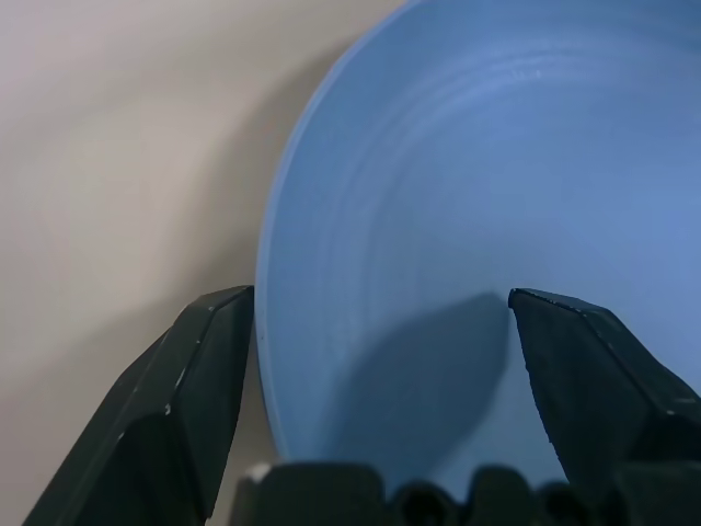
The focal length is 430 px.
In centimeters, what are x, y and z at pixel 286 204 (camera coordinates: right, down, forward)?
(-1.3, -1.3, 8.7)

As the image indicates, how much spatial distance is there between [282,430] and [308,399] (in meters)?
0.010

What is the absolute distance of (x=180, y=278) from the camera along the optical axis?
10.4 cm

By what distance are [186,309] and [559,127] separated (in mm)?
110

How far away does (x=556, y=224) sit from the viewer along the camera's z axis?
11.4cm

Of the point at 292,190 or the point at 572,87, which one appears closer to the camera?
the point at 292,190

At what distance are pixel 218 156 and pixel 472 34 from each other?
0.074 meters

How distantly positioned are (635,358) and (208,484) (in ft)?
0.238

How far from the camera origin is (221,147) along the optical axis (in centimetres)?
11.1

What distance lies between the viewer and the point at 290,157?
86mm

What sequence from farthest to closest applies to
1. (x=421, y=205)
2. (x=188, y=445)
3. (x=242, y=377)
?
(x=421, y=205), (x=242, y=377), (x=188, y=445)

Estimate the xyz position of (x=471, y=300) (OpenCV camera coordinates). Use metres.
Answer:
(0.030, 0.009, 0.107)

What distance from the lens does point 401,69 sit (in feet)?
0.343

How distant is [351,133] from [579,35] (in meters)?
0.077

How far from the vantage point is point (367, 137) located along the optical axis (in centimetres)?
10.5

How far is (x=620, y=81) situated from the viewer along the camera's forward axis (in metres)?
0.126

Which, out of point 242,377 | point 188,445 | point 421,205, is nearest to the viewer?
point 188,445

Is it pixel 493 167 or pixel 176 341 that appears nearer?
pixel 176 341

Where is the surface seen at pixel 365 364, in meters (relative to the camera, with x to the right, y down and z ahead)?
(0.003, 0.023, 0.099)

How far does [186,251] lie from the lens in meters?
0.105

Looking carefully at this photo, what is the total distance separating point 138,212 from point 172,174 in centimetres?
1.2

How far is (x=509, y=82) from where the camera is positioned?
12.1 centimetres

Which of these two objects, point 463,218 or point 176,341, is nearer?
point 176,341
